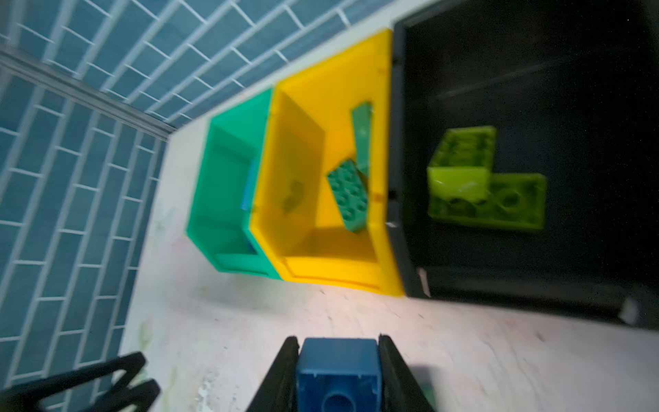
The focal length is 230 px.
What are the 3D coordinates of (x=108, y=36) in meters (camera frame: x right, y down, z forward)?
(-0.381, -0.283, 0.390)

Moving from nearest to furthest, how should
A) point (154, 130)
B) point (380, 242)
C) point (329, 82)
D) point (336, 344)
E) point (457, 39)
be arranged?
point (336, 344) < point (380, 242) < point (457, 39) < point (329, 82) < point (154, 130)

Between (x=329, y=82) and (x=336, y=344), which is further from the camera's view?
(x=329, y=82)

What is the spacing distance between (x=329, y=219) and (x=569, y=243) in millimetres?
190

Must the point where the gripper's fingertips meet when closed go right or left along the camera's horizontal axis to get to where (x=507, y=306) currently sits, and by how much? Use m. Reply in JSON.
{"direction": "right", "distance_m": 0.103}

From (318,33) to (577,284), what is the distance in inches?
16.32

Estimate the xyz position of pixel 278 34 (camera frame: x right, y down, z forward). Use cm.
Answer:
(-9.0, -26.9, 36.7)

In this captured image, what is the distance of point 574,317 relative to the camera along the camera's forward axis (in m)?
0.12

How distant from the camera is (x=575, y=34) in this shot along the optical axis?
0.16 metres

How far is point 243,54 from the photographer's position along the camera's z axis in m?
0.41

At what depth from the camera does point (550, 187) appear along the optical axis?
16.0 centimetres

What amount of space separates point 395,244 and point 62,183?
697 millimetres

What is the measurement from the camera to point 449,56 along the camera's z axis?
179mm

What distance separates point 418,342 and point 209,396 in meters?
0.29

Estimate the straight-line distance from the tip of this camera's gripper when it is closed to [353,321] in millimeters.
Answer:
133

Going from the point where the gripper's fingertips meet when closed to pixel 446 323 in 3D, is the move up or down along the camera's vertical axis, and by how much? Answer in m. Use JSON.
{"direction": "down", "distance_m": 0.027}

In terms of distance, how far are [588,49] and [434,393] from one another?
258 millimetres

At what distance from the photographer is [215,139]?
0.968 ft

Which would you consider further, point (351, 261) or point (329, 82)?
point (329, 82)

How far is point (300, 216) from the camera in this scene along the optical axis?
243 mm

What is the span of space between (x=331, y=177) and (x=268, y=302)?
162mm

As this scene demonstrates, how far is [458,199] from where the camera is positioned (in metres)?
0.17

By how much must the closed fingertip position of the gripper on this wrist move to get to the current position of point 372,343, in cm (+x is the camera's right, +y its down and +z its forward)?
(1.7, -0.1, 0.3)

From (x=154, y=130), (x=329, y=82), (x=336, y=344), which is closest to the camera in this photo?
(x=336, y=344)

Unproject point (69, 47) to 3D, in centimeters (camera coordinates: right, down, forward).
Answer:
(-47.7, -28.3, 41.7)

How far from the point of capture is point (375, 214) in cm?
14.1
